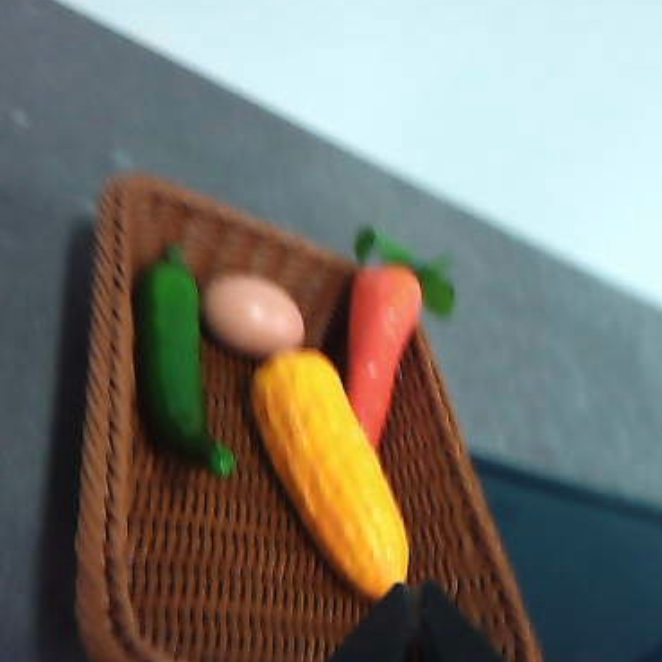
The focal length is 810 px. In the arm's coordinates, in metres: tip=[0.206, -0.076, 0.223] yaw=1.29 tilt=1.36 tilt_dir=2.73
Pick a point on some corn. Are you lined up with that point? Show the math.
Corn: at (332, 467)
Going straight down, the gripper lands: below the image
Error right in the image ≈ 0.044 m
Error up in the image ≈ 0.212 m
Image right, in the arm's axes = (cos(yaw), sin(yaw)) = (cos(1.29), sin(1.29)) = (0.277, 0.961)
Image up, in the arm's axes = (-sin(yaw), cos(yaw)) = (-0.961, 0.277)
Move = error right × image right + error up × image up = 0.044 × (0.277, 0.961) + 0.212 × (-0.961, 0.277) = (-0.192, 0.101) m
Goal = tip + move = (0.206, -0.076) + (-0.192, 0.101) = (0.014, 0.025) m
Distance to move = √((-0.192)² + 0.101²) = 0.217 m
Lined up (within 0.02 m)? 0.217 ≥ 0.02, so no
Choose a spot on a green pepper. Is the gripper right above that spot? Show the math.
Green pepper: at (173, 357)
Going straight down, the gripper lands: below the image
Error right in the image ≈ -0.041 m
Error up in the image ≈ 0.247 m
Image right, in the arm's axes = (cos(yaw), sin(yaw)) = (cos(1.29), sin(1.29)) = (0.277, 0.961)
Image up, in the arm's axes = (-sin(yaw), cos(yaw)) = (-0.961, 0.277)
Move = error right × image right + error up × image up = -0.041 × (0.277, 0.961) + 0.247 × (-0.961, 0.277) = (-0.249, 0.029) m
Goal = tip + move = (0.206, -0.076) + (-0.249, 0.029) = (-0.043, -0.047) m
Distance to move = √((-0.249)² + 0.029²) = 0.251 m
Lined up (within 0.02 m)? 0.251 ≥ 0.02, so no
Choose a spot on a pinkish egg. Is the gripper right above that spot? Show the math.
Pinkish egg: at (253, 311)
Going straight down, the gripper lands: below the image
Error right in the image ≈ -0.014 m
Error up in the image ≈ 0.304 m
Image right, in the arm's axes = (cos(yaw), sin(yaw)) = (cos(1.29), sin(1.29)) = (0.277, 0.961)
Image up, in the arm's axes = (-sin(yaw), cos(yaw)) = (-0.961, 0.277)
Move = error right × image right + error up × image up = -0.014 × (0.277, 0.961) + 0.304 × (-0.961, 0.277) = (-0.296, 0.071) m
Goal = tip + move = (0.206, -0.076) + (-0.296, 0.071) = (-0.090, -0.005) m
Distance to move = √((-0.296)² + 0.071²) = 0.304 m
Lined up (within 0.02 m)? 0.304 ≥ 0.02, so no
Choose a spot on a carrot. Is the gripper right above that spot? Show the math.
Carrot: at (381, 336)
Going straight down, the gripper lands: below the image
Error right in the image ≈ 0.054 m
Error up in the image ≈ 0.315 m
Image right, in the arm's axes = (cos(yaw), sin(yaw)) = (cos(1.29), sin(1.29)) = (0.277, 0.961)
Image up, in the arm's axes = (-sin(yaw), cos(yaw)) = (-0.961, 0.277)
Move = error right × image right + error up × image up = 0.054 × (0.277, 0.961) + 0.315 × (-0.961, 0.277) = (-0.288, 0.139) m
Goal = tip + move = (0.206, -0.076) + (-0.288, 0.139) = (-0.082, 0.063) m
Distance to move = √((-0.288)² + 0.139²) = 0.320 m
Lined up (within 0.02 m)? 0.320 ≥ 0.02, so no
